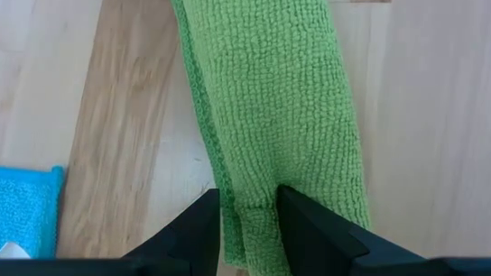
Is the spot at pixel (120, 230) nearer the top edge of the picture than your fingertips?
No.
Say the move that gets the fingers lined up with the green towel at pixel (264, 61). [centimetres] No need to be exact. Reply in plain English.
Shift 1 cm to the right and 5 cm up.
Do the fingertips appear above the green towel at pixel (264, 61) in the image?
No.
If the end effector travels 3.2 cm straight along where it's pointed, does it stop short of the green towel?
No.
